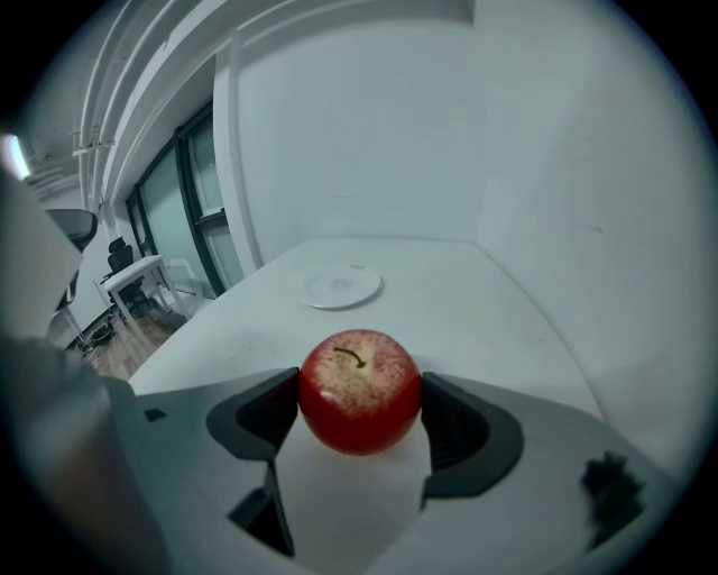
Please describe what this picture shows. The picture shows a gripper holding a red apple above a white table, with a white plate resting further back.
How far back from the lens is the small white plate at 343,289? I'd say 0.300m.
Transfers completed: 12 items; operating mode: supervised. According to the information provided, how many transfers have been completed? The number of transfers completed is 12 items.
From the camera's point of view, which is nearer: the point at 401,266 or the red apple at 360,391? The red apple at 360,391, it seems.
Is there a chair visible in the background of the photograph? Yes, a dark chair is visible in the background.
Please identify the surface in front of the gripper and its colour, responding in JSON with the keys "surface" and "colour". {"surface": "table", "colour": "white"}
